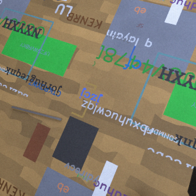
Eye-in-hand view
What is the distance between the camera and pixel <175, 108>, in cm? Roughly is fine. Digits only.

17

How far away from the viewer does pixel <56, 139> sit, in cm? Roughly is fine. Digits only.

19

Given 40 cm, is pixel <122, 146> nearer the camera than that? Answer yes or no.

yes

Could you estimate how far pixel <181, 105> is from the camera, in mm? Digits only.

172

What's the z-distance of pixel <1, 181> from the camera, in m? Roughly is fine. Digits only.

0.19

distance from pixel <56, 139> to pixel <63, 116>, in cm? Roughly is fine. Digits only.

2

